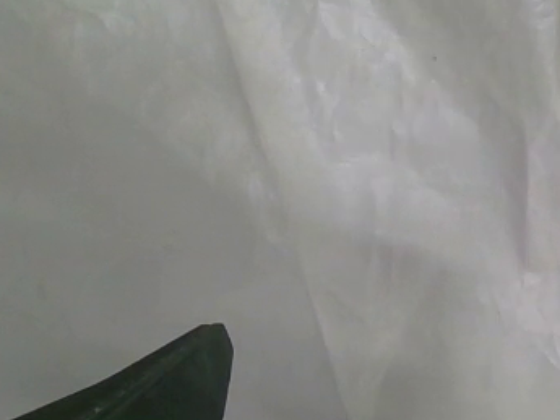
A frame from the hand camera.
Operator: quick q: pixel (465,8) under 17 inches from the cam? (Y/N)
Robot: Y
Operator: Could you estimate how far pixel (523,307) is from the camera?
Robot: ~8.6 inches
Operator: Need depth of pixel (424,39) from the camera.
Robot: ~7.9 inches
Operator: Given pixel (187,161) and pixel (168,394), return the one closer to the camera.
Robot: Pixel (168,394)
